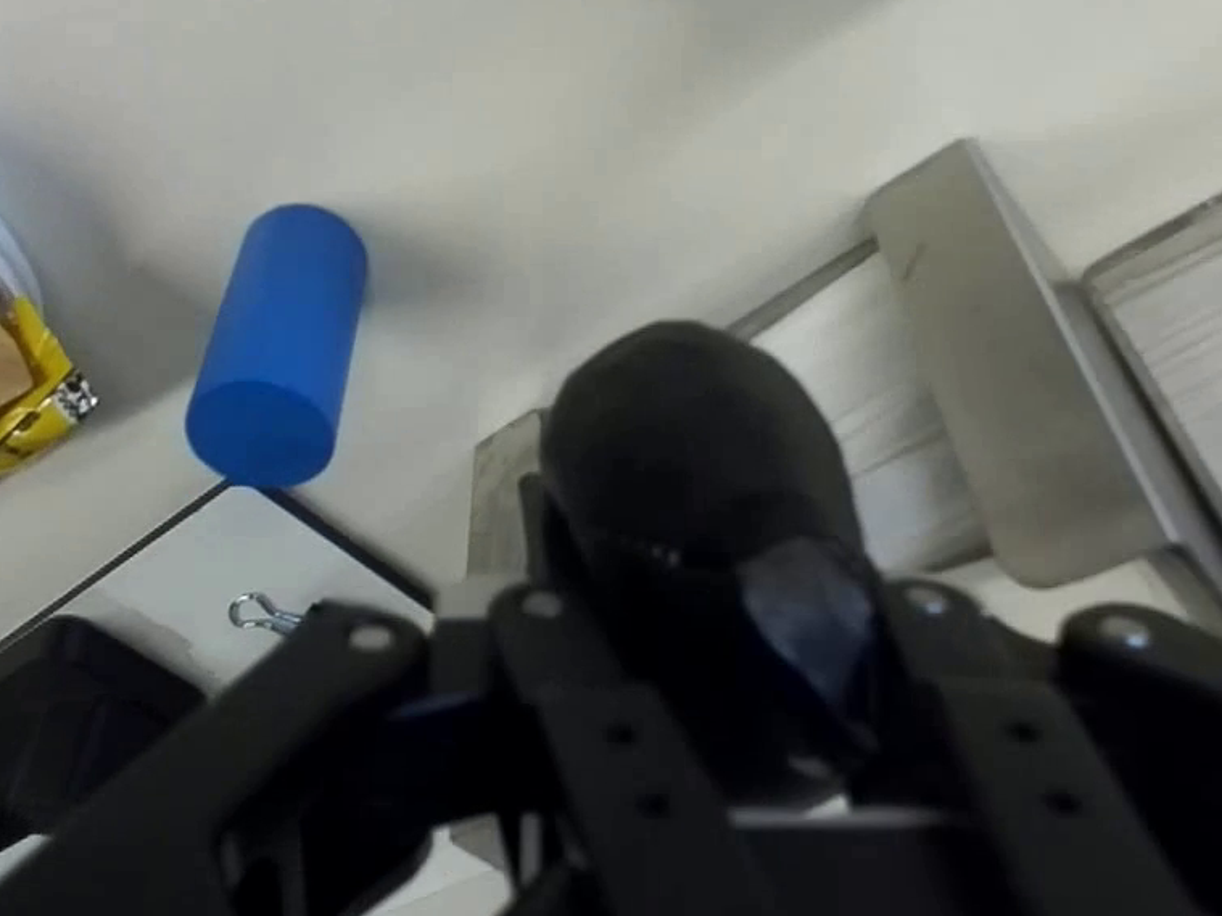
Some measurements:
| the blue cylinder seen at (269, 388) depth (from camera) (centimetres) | 21.9 |
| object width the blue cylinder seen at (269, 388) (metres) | 0.027 |
